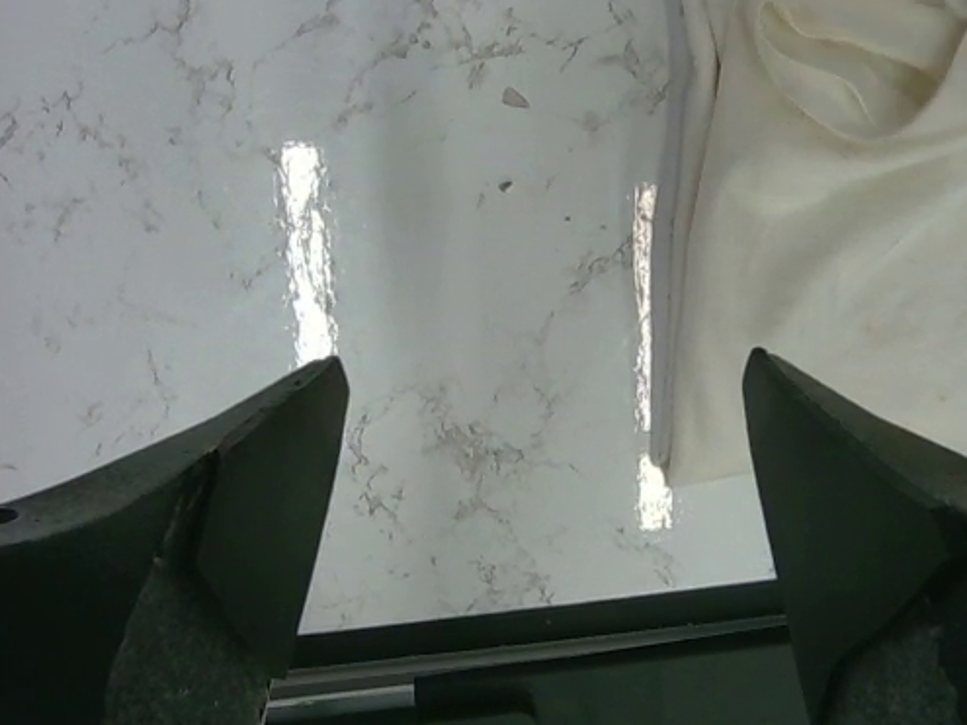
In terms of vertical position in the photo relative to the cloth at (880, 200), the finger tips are further down.
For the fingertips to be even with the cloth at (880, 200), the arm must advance 14.0 centimetres.
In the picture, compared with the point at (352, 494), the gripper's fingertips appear higher.
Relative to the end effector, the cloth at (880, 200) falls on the right.
